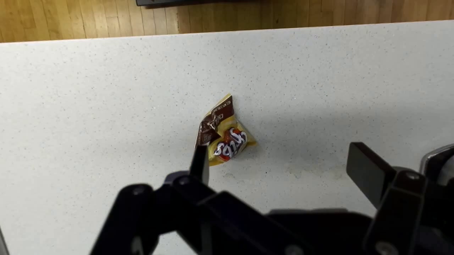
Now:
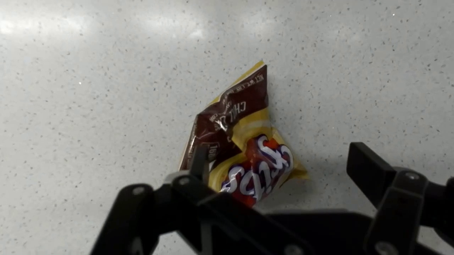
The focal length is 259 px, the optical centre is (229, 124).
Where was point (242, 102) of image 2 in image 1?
[221, 114]
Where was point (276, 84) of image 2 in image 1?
[238, 99]
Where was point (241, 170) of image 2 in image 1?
[222, 144]
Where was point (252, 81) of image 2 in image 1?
[225, 104]
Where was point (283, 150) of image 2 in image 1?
[242, 133]
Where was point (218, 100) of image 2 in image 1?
[210, 113]
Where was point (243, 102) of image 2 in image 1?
[221, 114]
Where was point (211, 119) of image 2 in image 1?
[207, 123]
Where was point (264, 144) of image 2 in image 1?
[233, 131]
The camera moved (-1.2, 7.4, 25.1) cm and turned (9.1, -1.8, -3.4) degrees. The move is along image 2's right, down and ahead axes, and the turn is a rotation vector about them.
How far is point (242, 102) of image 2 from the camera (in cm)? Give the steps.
In image 1: (221, 114)
Lens distortion: small
Corrected for the turn = (221, 114) rotated by (-9.1, 1.8, 3.4) degrees = (229, 155)
Parallax in y = 155 - 102 = 53 px
Pixels from centre = 155 - 124 = 31 px
Depth = (focal length · move down - pixels from centre · move ahead) / parallax = (259 · 7.4 - 31 · 25.1) / 53 = (1916.6 - 778.1) / 53 = 1138.5 / 53 = 21.5 cm
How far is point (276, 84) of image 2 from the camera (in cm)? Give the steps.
In image 1: (238, 99)
Lens distortion: small
Corrected for the turn = (238, 99) rotated by (-9.1, 1.8, 3.4) degrees = (246, 141)
Parallax in y = 141 - 84 = 57 px
Pixels from centre = 141 - 124 = 17 px
Depth = (focal length · move down - pixels from centre · move ahead) / parallax = (259 · 7.4 - 17 · 25.1) / 57 = (1916.6 - 426.7) / 57 = 1489.9 / 57 = 26.1 cm
